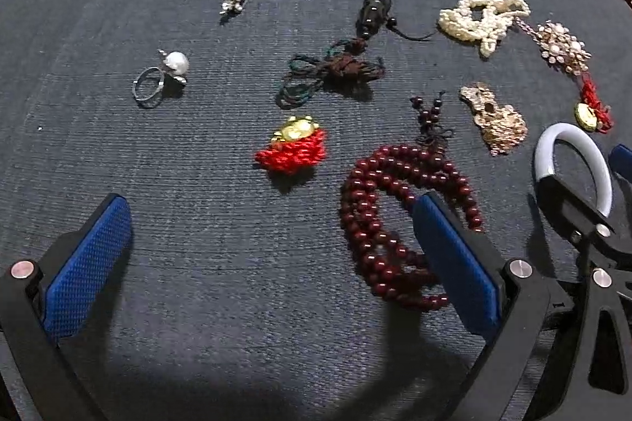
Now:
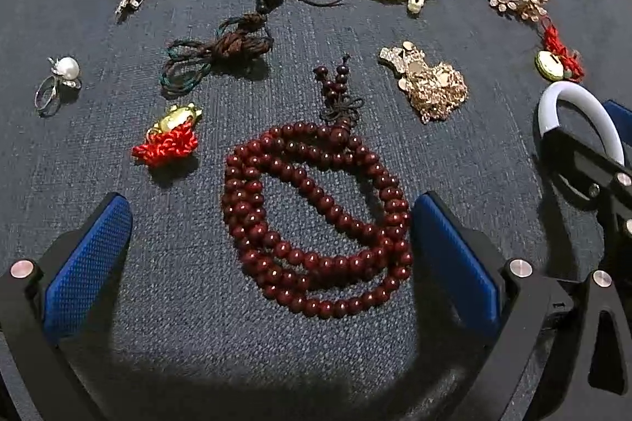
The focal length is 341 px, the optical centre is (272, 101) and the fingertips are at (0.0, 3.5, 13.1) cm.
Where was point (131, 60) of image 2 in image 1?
[239, 64]
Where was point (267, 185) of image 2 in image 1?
[379, 197]
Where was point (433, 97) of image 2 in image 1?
[503, 135]
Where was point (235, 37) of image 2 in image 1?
[349, 60]
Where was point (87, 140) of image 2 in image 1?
[199, 138]
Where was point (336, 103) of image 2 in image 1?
[430, 130]
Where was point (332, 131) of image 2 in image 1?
[431, 155]
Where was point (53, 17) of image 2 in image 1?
[142, 6]
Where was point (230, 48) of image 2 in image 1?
[346, 70]
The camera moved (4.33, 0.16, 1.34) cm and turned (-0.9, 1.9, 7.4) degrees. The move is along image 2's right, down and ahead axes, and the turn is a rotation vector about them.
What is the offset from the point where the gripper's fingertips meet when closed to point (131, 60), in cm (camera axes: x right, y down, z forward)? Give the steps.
Match in image 1: (239, 64)
Lens distortion: too large to triangulate
Depth by eye ≈ 15.1 cm
Right of the camera ≈ -6.7 cm
Down from the camera ≈ -2.0 cm
From the fingertips = (right, down, depth) − fingertips = (-6.7, -2.0, 15.1) − (0.0, 3.5, 13.1) = (-6.7, -5.5, 2.0) cm
Between the fingers? no
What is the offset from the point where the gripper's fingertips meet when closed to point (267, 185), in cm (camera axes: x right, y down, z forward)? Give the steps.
Match in image 1: (379, 197)
Lens distortion: small
Corrected for the turn = (379, 197) rotated by (0.9, -1.9, -7.4) degrees = (377, 177)
Disparity in x = 377 − 267 = 110 px
Pixels from centre = 377 − 272 = 105 px
Depth = (focal length × move right − pixels from centre × move ahead) ÷ disparity = (341 × 4.33 − 105 × 1.34) ÷ 110 = (1476.53 − 140.7) ÷ 110 = 1335.83 ÷ 110 = 12.1 cm
Right of the camera = (x − centre x) × depth ÷ focal length = (267 − 272) × 12.1 ÷ 341 = -0.2 cm
Down from the camera = (y − centre y) × depth ÷ focal length = (185 − 101) × 12.1 ÷ 341 = 3.0 cm
From the fingertips = (right, down, depth) − fingertips = (-0.2, 3.0, 12.1) − (0.0, 3.5, 13.1) = (-0.2, -0.5, -1.0) cm
Between the fingers? yes
